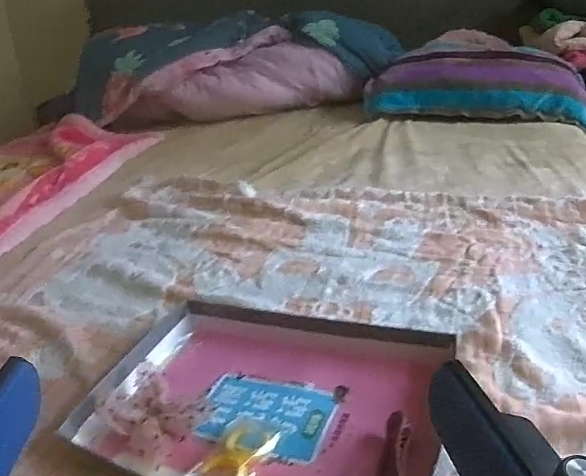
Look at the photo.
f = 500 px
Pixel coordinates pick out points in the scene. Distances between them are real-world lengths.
How far is it from the spot at pixel <291, 166> over to the spot at pixel <210, 108>? Tell me briefly.
Answer: roughly 52.5 centimetres
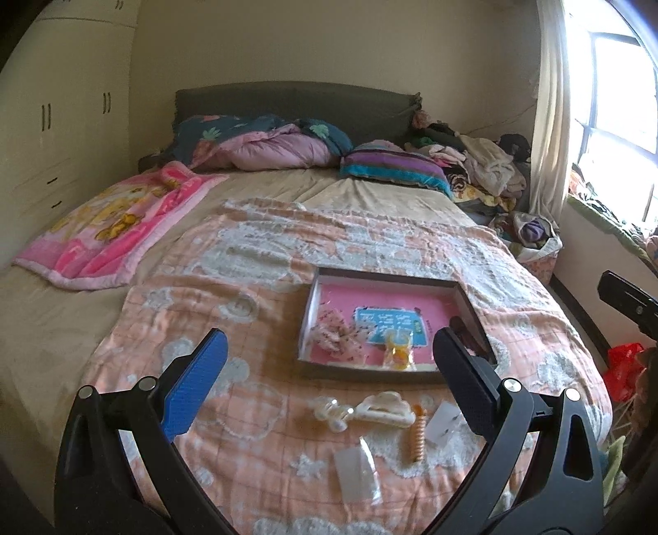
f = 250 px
How far is it from the spot at pixel <193, 88> over to the spot at pixel <402, 447>? Tell me briefly.
Answer: roughly 265.3 centimetres
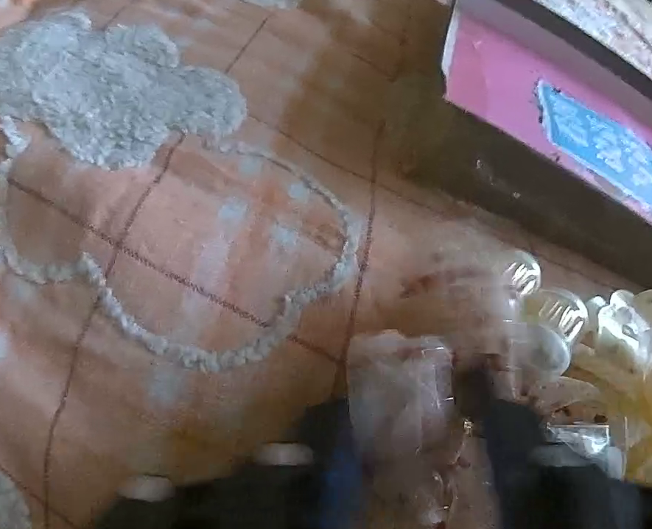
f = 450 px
How far is it from the spot at pixel <338, 419> over to the spot at pixel <168, 15>? Tell me briefly.
Answer: roughly 20.9 centimetres
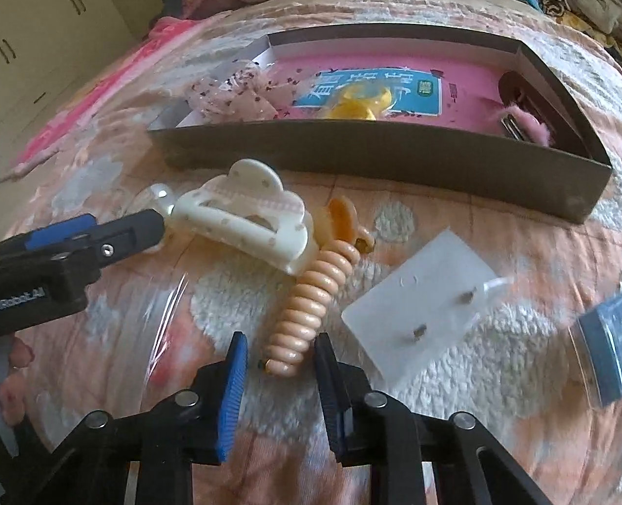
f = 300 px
How far is it from the spot at pixel <337, 160> over to the spot at pixel <468, 213>? Tell me briefly.
Answer: roughly 7.4 centimetres
